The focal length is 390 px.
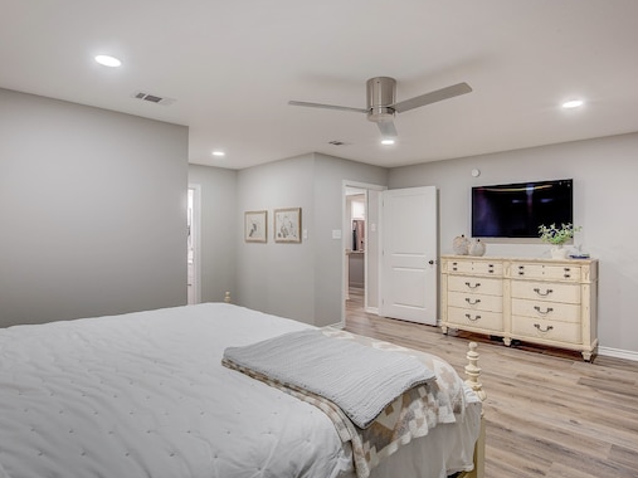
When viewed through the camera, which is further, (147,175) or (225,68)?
(147,175)

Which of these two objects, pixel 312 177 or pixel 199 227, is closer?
pixel 312 177

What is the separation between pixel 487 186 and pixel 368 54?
325 cm

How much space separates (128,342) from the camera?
2097 mm

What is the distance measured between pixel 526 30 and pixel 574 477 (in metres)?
2.39

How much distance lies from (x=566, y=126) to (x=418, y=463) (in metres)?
3.60

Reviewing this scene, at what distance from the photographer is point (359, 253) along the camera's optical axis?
29.3 ft

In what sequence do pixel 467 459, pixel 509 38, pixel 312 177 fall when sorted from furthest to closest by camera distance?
pixel 312 177, pixel 509 38, pixel 467 459

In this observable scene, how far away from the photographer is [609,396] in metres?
2.99

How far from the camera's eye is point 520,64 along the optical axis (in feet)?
7.72

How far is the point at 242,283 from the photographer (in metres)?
6.19

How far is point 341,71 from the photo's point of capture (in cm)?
250

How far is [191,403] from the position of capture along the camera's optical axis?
134cm

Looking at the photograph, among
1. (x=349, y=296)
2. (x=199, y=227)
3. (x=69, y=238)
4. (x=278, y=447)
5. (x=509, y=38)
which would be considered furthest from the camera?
(x=349, y=296)

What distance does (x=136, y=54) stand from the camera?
7.77 ft

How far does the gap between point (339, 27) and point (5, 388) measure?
82.5 inches

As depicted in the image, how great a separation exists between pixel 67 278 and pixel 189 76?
191 centimetres

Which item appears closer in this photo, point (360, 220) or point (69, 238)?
point (69, 238)

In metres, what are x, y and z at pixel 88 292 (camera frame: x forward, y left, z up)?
(3.35, 1.90, -0.44)

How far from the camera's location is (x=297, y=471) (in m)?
1.10

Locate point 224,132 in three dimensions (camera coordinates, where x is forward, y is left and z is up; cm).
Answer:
(409, 97, 111)

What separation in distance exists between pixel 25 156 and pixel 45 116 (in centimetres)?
36

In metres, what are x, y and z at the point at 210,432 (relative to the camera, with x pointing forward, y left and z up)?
(1.15, 0.31, -0.56)
